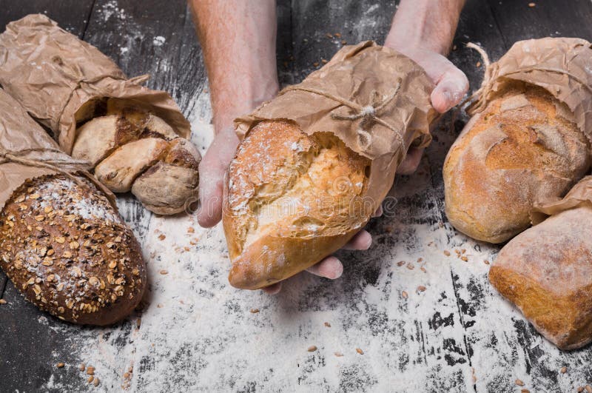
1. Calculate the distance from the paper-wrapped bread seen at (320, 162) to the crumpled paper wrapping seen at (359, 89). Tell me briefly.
approx 0.083 metres
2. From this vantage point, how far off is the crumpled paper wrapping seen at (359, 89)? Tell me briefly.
0.873 metres or so.
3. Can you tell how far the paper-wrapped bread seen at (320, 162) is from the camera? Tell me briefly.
0.864 metres or so.
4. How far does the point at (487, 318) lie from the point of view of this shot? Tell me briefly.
The point at (487, 318) sits about 0.936 metres away.
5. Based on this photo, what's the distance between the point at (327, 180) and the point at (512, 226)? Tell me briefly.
Estimated: 0.228 metres.
